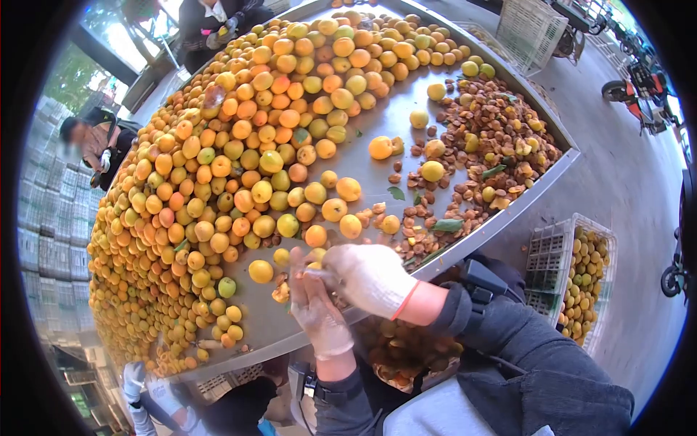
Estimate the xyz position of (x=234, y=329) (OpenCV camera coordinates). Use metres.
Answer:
(-0.278, 0.244, 0.401)

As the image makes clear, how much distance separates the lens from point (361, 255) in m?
0.263

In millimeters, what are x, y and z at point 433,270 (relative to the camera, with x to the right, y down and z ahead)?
(121, 82, 343)

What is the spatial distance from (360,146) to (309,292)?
0.326 m

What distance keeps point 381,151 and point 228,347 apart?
0.569 meters

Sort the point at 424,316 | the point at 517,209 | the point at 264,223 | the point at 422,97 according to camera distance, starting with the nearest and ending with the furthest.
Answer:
1. the point at 424,316
2. the point at 517,209
3. the point at 264,223
4. the point at 422,97

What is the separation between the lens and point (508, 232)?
78.4 cm

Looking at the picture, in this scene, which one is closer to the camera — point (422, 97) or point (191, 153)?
point (191, 153)

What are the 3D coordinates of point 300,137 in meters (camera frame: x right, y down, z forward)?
(-0.125, -0.177, 0.447)

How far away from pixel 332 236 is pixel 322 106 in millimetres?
273

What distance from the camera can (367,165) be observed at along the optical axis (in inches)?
17.88

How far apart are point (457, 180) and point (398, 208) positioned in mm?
140

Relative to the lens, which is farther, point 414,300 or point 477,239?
point 477,239

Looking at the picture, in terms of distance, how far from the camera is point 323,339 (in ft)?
0.817

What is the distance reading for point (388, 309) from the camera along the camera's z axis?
25.0cm

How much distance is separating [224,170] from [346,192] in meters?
0.263

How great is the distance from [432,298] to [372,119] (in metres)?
0.409

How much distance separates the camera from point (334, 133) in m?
0.443

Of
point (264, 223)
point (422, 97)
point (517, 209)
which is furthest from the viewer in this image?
point (422, 97)

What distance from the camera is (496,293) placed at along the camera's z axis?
251 millimetres

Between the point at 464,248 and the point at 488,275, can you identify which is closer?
the point at 488,275

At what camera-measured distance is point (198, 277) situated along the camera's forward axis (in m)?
0.389

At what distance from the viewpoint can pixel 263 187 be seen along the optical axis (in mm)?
404
